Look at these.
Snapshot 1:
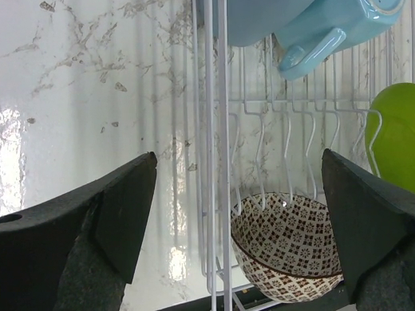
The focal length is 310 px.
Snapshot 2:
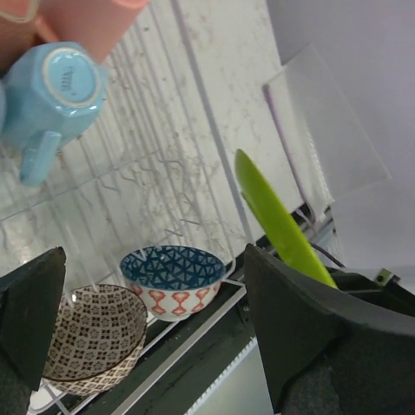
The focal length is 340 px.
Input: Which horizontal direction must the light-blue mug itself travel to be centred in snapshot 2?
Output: right
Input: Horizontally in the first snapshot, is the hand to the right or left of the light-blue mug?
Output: left
